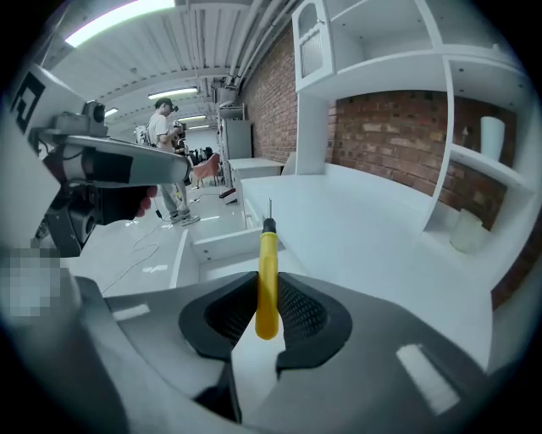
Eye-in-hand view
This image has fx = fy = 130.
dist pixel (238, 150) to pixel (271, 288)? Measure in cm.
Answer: I get 284.8 cm.
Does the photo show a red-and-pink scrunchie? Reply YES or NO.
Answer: NO
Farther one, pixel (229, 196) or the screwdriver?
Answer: Pixel (229, 196) lies farther out.
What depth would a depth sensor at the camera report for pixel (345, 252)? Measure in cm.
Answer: About 22.3 cm.
